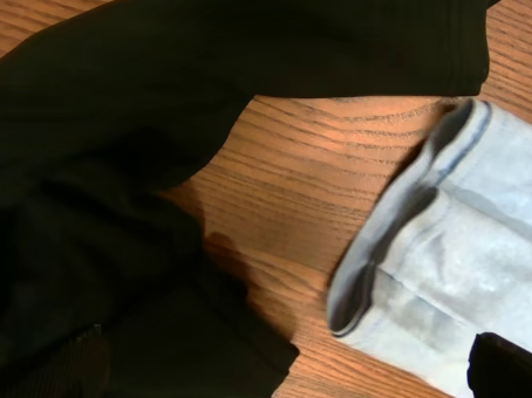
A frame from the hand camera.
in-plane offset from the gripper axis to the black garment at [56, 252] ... left 13.1 cm, then down 4.2 cm
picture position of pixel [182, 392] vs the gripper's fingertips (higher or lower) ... lower
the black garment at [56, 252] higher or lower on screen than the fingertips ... higher
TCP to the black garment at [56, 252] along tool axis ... 11.0 cm
